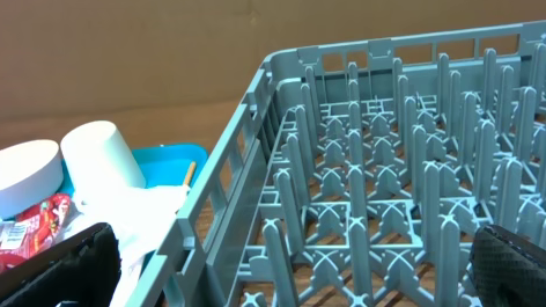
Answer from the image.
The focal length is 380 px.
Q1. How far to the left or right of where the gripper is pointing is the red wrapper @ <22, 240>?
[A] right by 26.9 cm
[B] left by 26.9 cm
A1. B

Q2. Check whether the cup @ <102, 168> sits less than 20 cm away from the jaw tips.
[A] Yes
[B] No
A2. B

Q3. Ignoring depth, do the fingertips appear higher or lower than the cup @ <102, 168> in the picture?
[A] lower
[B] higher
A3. A

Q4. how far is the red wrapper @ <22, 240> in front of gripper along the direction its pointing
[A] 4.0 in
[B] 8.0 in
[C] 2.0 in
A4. B

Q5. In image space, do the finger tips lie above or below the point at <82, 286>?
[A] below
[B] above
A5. B

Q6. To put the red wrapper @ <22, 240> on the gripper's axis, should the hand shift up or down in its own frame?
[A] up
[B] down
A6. B

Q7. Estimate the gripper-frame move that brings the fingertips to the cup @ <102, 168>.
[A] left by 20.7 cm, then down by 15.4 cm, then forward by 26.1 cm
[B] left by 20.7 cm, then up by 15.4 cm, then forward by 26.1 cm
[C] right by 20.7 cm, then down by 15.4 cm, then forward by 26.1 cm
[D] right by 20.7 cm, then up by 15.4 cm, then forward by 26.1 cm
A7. A

